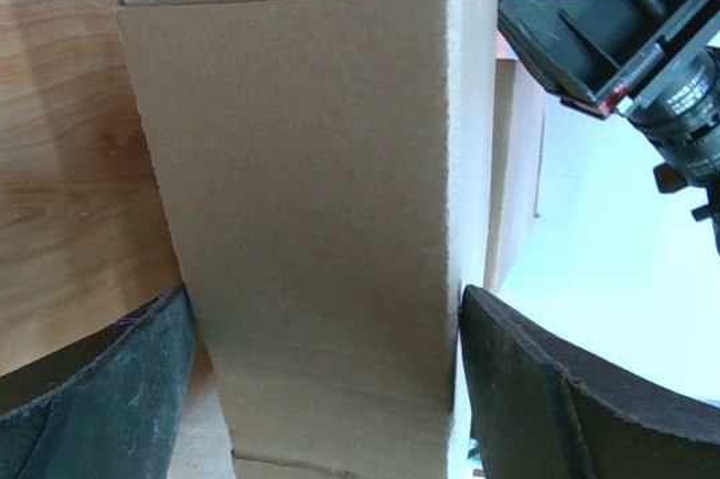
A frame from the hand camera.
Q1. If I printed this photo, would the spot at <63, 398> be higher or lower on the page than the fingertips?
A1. Lower.

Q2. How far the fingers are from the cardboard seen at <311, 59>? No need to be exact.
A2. Approximately 7 cm.

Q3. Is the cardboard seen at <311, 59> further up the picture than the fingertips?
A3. Yes.

